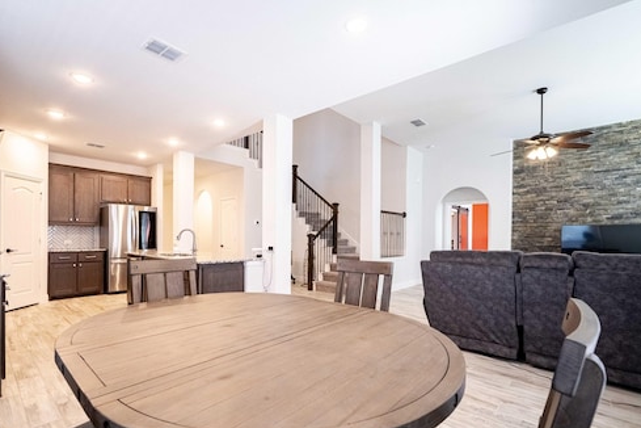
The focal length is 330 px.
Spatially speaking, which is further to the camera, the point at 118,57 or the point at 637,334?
the point at 118,57

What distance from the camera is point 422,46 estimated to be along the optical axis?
9.36 ft

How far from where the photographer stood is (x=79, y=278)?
5886 mm

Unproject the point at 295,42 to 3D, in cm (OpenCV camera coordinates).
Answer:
(-20, -135, 276)

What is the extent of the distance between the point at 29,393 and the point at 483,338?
12.2 feet

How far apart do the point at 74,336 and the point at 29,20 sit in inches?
97.4

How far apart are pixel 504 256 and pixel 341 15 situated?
2.32 m

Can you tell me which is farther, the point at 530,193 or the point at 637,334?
the point at 530,193

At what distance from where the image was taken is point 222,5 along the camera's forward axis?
7.65 feet

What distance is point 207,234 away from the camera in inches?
294

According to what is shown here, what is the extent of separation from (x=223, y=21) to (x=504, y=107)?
4572mm

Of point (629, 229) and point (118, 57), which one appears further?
point (629, 229)

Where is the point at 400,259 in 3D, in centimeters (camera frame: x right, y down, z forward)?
(166, 97, 690)

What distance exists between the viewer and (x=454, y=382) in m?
0.91

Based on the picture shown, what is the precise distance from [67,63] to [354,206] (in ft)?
18.4

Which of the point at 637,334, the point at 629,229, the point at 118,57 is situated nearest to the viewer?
the point at 637,334

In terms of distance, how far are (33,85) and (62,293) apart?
3.83 metres

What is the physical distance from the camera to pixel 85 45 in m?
2.76

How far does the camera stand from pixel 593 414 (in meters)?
0.56

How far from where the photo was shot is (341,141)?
26.0 feet

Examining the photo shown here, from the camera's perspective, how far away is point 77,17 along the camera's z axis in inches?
95.2

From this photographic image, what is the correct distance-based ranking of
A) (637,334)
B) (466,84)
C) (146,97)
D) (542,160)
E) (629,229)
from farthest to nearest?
(542,160) > (629,229) > (466,84) > (146,97) > (637,334)

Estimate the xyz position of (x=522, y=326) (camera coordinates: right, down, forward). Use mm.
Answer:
(1745, 983, 2842)
